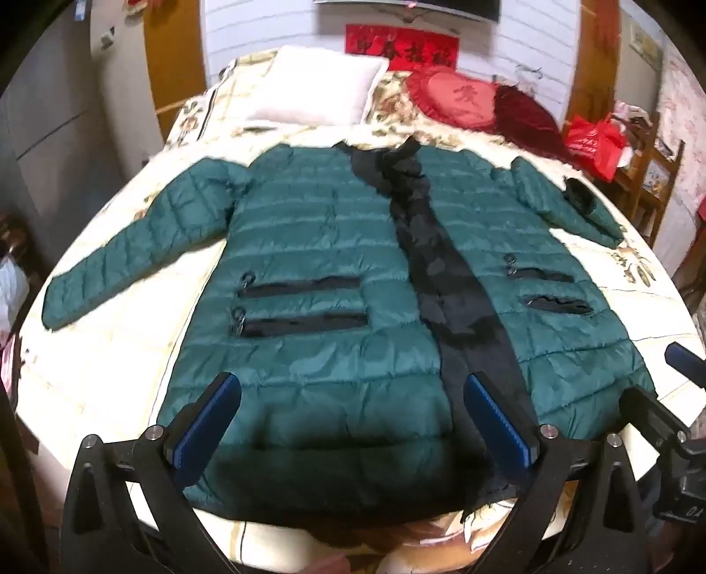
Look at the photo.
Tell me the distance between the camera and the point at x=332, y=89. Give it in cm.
64.0 centimeters.
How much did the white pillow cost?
Can't tell from the photo.
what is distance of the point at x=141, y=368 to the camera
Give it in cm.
20.1 centimeters.
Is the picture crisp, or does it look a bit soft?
A bit soft and grainy.
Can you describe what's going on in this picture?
A green quilted coat with black trim is spread out on a bed with pillows behind it, and dark gripper parts with blue pads are visible in the foreground.
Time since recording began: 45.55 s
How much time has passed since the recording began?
45.55 seconds have passed since the recording began.
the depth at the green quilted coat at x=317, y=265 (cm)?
24.9 centimeters.
